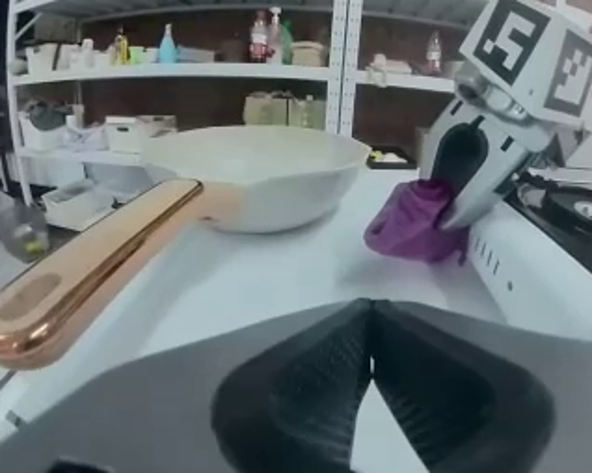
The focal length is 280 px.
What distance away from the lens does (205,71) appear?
3.467 feet

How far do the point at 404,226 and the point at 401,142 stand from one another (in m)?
1.685

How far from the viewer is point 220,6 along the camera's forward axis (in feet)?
4.488

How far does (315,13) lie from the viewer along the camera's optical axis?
135.7 centimetres

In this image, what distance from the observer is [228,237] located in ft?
1.122

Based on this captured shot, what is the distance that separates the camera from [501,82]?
13.4 centimetres

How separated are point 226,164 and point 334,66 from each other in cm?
76.4

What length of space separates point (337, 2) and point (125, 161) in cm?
122.4

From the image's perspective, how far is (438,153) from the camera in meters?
0.223

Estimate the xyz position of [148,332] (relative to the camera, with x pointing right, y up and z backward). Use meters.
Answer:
(-0.115, -0.076, -0.219)

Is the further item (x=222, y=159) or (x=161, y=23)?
(x=161, y=23)

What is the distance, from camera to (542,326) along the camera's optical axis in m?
0.138

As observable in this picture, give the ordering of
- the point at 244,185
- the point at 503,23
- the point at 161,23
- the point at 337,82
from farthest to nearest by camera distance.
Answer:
the point at 161,23, the point at 337,82, the point at 244,185, the point at 503,23

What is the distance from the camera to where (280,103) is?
3.598ft

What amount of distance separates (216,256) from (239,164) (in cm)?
24.0

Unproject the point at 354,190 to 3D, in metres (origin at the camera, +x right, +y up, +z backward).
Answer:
(0.099, 0.077, -0.473)

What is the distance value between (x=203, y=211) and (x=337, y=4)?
1.094m

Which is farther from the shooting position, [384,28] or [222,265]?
[384,28]

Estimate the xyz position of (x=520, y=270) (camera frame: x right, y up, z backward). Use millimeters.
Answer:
(153, -32, -162)

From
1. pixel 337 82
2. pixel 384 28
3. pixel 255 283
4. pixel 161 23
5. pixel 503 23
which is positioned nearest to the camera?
pixel 503 23

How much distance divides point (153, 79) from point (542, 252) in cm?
221.5

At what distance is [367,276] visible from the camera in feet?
0.902

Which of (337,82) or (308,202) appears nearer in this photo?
(308,202)
